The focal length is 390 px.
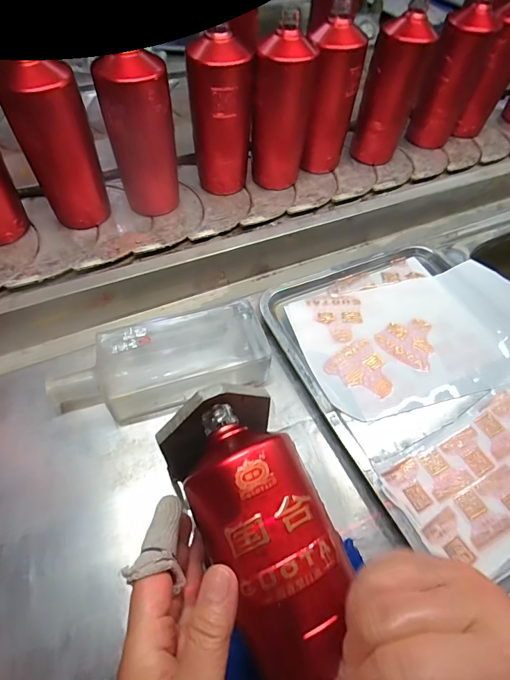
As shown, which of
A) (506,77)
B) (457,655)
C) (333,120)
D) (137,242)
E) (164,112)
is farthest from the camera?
(506,77)

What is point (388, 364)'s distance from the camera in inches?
18.16

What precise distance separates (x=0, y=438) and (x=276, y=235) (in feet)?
1.337

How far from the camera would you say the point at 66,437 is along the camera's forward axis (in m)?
0.399

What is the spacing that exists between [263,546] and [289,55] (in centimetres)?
54.1

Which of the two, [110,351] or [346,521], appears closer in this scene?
[346,521]

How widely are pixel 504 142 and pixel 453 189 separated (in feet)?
0.717

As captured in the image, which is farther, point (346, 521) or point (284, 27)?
point (284, 27)

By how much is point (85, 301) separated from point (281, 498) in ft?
1.166

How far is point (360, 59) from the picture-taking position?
52.8 centimetres

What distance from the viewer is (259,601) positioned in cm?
22.2

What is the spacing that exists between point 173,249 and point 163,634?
0.435 metres

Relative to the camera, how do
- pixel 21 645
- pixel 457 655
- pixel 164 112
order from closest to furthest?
1. pixel 457 655
2. pixel 21 645
3. pixel 164 112

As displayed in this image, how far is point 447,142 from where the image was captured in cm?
74.9

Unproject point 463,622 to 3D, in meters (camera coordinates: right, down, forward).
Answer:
(0.083, 0.113, 0.156)

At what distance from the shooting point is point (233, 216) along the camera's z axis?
1.884 ft

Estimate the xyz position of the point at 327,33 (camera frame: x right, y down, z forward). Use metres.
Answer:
(0.097, -0.409, 0.520)

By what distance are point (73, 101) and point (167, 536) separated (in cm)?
46.4

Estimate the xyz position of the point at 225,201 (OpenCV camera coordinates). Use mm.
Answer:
(-45, -212, 598)

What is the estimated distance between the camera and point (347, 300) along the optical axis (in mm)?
517

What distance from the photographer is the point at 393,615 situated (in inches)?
6.44

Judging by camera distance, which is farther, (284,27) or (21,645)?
(284,27)

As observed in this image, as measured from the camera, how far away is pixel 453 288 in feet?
1.747
